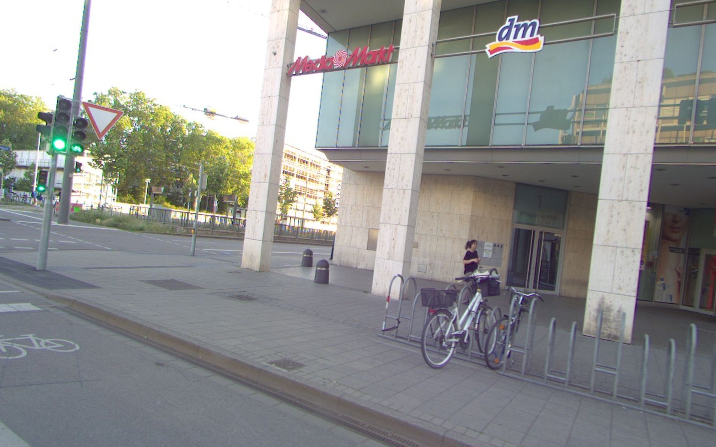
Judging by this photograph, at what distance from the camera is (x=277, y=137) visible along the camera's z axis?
45.5ft

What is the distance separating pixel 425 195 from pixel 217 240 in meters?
17.1

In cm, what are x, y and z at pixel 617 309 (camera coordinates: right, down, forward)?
(520, 166, 835)

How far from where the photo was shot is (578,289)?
17.0 m

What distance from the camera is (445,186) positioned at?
17.0 meters

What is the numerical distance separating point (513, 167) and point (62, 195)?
21758mm

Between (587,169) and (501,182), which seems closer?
(587,169)

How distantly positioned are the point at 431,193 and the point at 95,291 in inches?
492

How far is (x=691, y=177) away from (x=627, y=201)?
576 centimetres

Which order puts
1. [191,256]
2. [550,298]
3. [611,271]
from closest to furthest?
[611,271]
[550,298]
[191,256]

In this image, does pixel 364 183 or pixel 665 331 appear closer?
pixel 665 331

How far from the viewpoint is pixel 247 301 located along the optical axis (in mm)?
8868

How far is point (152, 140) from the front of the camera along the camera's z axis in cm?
7938

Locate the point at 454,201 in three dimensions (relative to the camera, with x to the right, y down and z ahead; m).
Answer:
(3.83, -0.84, 16.75)

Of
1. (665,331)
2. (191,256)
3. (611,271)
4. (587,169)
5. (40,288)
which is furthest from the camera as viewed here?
(191,256)

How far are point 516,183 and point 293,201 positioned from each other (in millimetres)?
33328

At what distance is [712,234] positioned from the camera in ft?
55.3

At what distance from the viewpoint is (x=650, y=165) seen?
828 cm

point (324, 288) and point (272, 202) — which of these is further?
point (272, 202)

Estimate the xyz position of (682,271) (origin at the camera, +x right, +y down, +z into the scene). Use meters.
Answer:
(13.87, 1.98, 17.81)

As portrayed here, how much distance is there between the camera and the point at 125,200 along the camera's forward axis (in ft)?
257

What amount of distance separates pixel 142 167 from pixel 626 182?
81.4 metres

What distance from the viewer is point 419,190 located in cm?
1133
